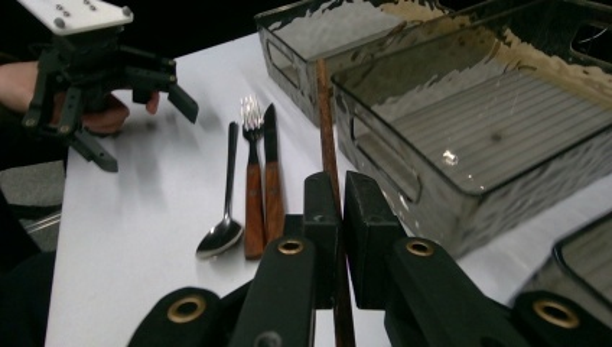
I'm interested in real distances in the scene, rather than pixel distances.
The segment joining the spot at pixel (159, 268) and the spot at pixel (64, 285) has a length of 7.7 centimeters.
The 3D distance between the spot at pixel (233, 101) and the spot at pixel (197, 107) comes to 7.9 centimeters.
Of the two, the spot at pixel (64, 285) and the spot at pixel (45, 188), the farther is the spot at pixel (45, 188).
The camera sees the spot at pixel (233, 101) at a depth of 39.6 centimeters.
In this image, the depth of the spot at pixel (260, 31) is roughly 36.7 centimeters.
